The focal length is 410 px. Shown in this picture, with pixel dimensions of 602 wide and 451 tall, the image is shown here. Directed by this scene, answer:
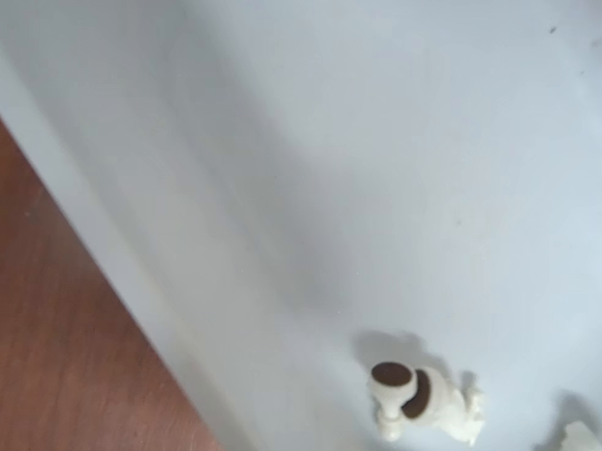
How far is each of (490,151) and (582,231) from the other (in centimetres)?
4.4

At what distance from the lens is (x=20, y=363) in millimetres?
131

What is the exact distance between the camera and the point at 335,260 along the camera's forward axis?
0.137m

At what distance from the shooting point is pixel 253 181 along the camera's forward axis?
136 mm

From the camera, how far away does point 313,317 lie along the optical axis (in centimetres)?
13.7

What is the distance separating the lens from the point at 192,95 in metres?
0.134

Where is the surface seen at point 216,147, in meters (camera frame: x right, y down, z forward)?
(-0.026, -0.022, 0.135)

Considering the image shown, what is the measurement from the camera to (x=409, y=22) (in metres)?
0.140

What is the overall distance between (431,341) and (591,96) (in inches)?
3.86

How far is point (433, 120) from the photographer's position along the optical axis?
140 millimetres

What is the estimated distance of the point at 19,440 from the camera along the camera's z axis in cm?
13.1

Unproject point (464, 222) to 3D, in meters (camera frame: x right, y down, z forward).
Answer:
(0.057, -0.001, 0.141)

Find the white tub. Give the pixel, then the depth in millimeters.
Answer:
[318,104], 137 millimeters

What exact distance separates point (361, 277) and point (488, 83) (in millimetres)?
76

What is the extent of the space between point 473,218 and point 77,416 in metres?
0.145
